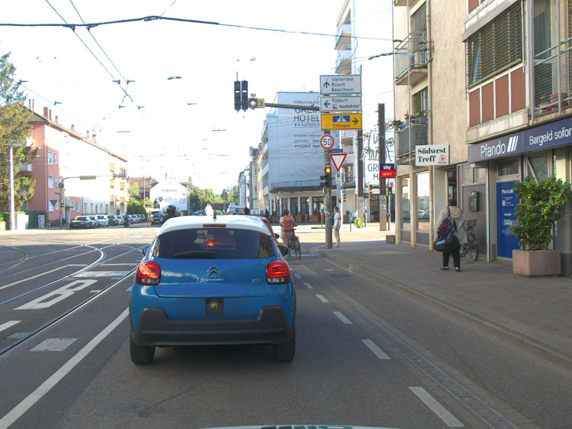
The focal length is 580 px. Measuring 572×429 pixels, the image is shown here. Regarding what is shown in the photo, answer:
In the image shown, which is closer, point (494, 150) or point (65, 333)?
point (65, 333)

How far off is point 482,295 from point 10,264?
46.8 ft

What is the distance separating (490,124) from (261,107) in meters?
11.5

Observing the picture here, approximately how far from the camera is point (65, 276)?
1415 centimetres

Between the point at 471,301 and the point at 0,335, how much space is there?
680 centimetres

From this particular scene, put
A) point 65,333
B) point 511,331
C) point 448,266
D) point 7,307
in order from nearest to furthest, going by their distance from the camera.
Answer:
point 511,331 → point 65,333 → point 7,307 → point 448,266

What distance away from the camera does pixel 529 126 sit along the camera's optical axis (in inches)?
475

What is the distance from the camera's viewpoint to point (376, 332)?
767 cm

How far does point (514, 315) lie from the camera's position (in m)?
7.92

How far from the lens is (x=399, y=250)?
64.0 feet

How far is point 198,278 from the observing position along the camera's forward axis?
18.2 ft

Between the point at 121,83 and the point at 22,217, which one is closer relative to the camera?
the point at 121,83

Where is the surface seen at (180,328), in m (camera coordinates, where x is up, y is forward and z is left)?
(-1.02, 5.41, 0.99)

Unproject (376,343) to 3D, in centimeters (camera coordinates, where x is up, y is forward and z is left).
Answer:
(-149, 703, -110)

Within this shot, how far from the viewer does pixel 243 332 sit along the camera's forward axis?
5466 millimetres

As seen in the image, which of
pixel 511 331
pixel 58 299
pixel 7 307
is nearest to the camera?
pixel 511 331

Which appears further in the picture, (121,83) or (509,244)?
(121,83)

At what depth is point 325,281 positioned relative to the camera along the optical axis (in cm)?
1351

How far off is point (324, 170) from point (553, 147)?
63041mm

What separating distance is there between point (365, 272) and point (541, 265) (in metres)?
4.32

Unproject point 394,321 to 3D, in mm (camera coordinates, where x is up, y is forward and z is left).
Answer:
(-1464, 8346, -1568)

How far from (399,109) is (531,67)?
11.1 m

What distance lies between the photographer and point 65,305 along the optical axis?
9.66 metres
